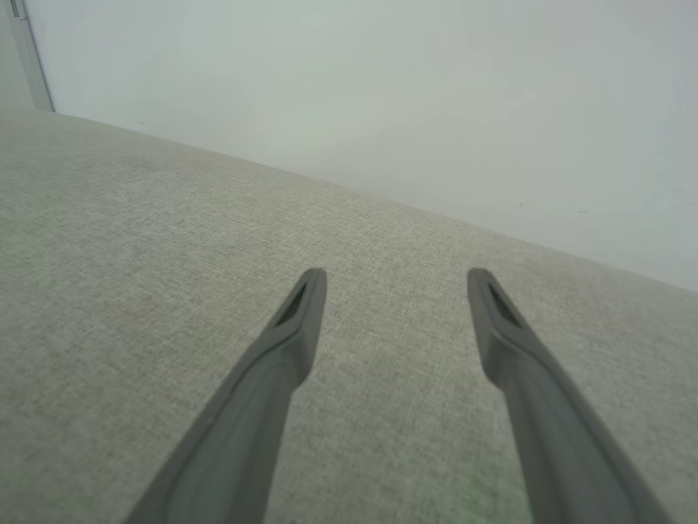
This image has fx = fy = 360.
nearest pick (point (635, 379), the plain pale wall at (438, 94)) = point (635, 379)
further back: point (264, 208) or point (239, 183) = point (239, 183)
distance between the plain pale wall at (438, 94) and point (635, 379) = 39.0 centimetres
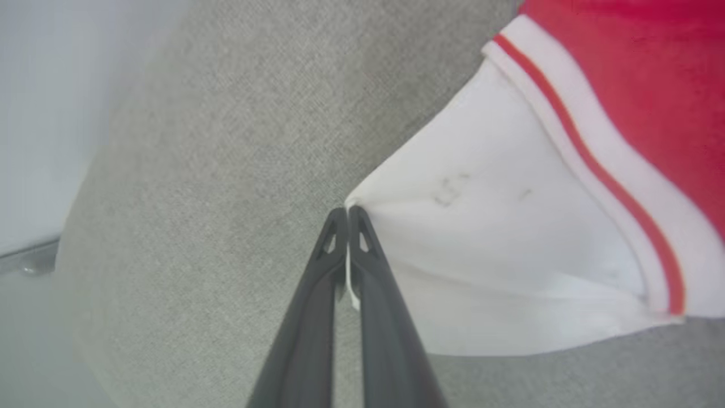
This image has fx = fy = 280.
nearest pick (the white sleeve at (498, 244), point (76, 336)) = the white sleeve at (498, 244)
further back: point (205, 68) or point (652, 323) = point (205, 68)
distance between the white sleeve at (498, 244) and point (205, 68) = 17.8 centimetres
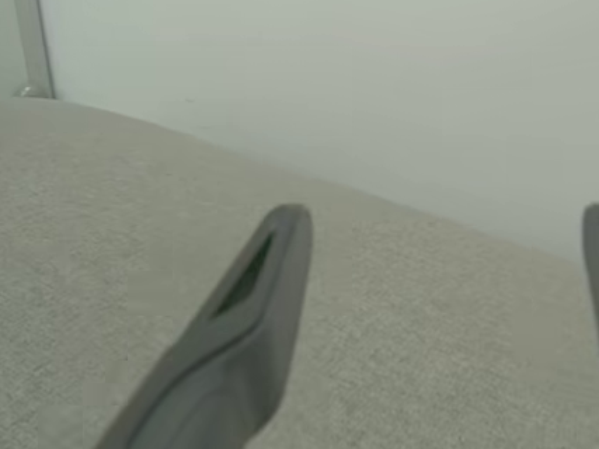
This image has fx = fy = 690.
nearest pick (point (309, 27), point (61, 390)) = point (61, 390)
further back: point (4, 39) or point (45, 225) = point (4, 39)
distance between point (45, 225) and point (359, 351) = 20.9 centimetres
